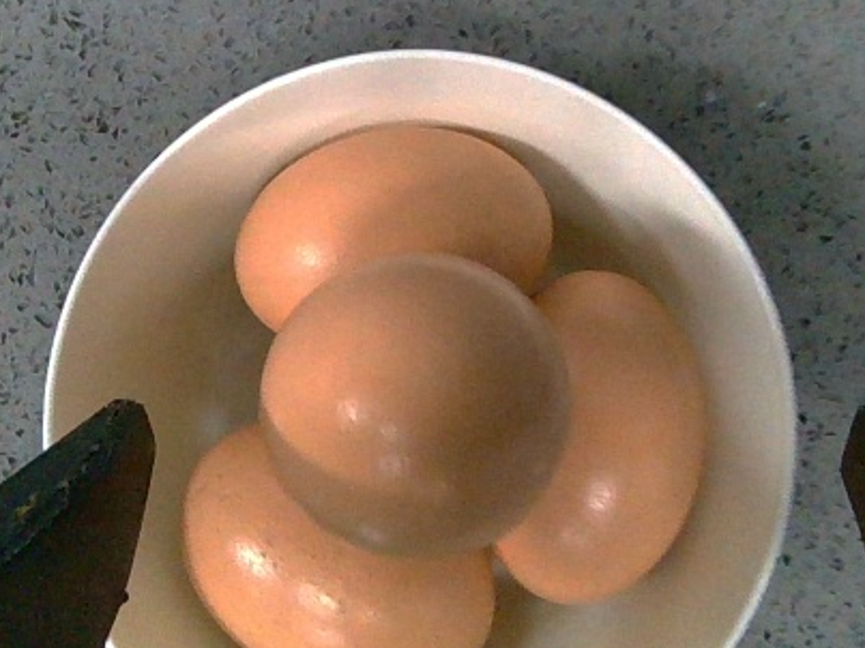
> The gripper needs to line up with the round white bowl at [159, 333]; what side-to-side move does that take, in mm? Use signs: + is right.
-54
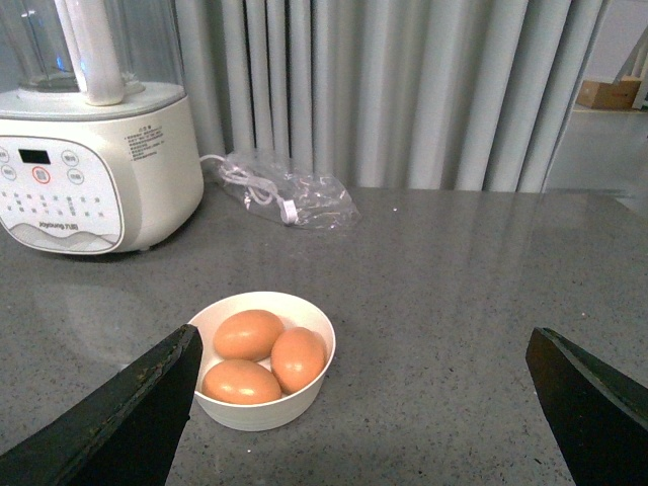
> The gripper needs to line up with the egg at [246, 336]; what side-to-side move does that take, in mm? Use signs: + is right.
-71
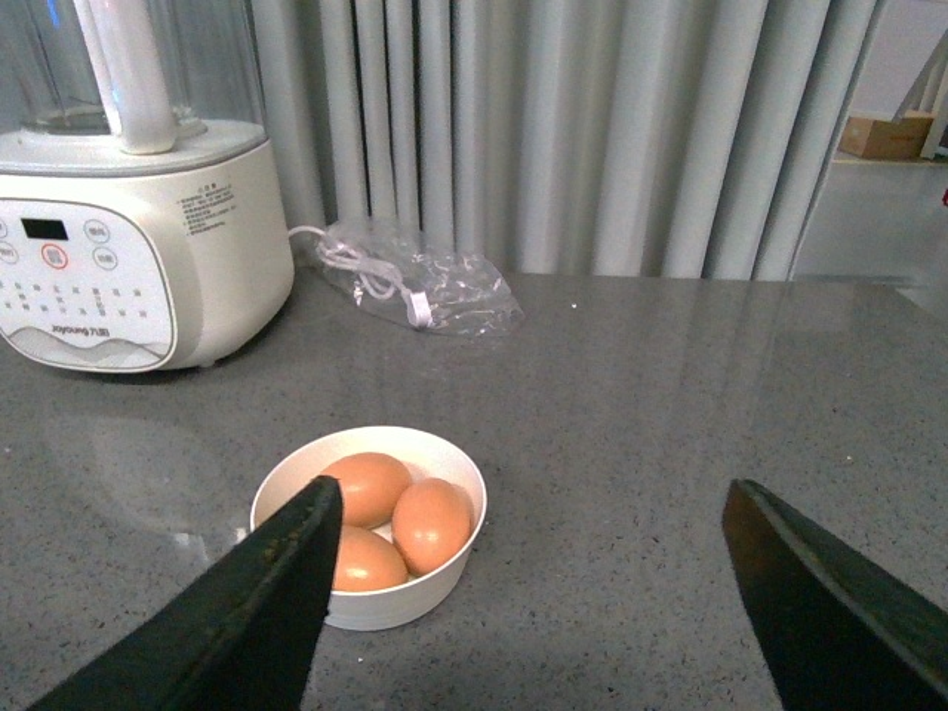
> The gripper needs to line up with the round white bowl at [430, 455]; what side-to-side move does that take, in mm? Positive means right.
-35
